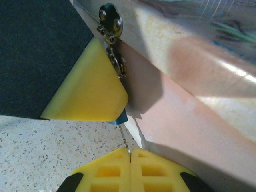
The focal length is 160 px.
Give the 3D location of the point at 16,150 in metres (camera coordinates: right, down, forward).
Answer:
(-0.130, 0.061, 0.179)

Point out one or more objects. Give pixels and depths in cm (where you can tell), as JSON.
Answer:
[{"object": "metal hasp", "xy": [110, 18], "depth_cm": 6.8}, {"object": "small blue padlock", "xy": [120, 118], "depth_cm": 8.6}, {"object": "key", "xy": [126, 144]}]

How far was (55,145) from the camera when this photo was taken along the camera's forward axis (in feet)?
0.57

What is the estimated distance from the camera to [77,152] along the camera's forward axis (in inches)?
6.52

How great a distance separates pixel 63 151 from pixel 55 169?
0.059 ft

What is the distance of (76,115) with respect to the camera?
0.06 meters

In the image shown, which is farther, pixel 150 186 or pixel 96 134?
pixel 96 134

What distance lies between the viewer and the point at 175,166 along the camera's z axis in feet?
0.22

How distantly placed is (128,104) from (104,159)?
0.04m

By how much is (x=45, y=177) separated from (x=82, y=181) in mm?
128

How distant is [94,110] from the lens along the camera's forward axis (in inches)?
2.66

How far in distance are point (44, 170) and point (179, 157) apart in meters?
0.15

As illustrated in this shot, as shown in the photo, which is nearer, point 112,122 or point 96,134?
point 112,122

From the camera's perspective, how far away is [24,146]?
0.18 m

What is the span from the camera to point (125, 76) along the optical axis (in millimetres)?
86

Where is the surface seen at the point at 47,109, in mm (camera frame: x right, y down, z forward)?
(-28, 4, 54)

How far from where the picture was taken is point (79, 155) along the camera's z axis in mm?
164

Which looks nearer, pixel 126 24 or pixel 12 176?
pixel 126 24
